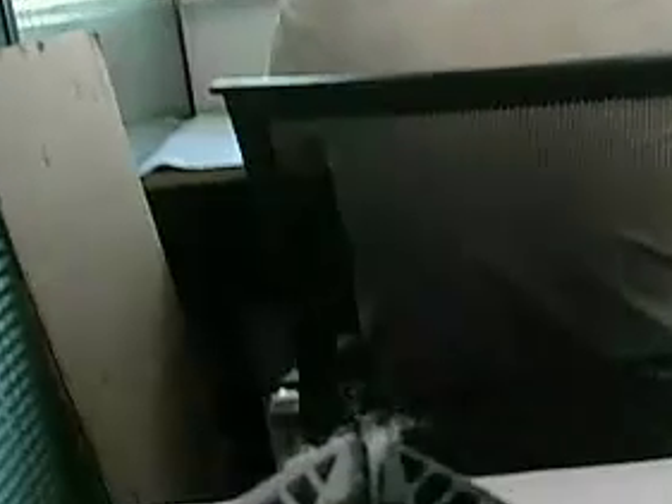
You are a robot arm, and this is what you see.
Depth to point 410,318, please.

0.98m

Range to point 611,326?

0.93m

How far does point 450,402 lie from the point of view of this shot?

0.98m

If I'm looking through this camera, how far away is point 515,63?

0.87m

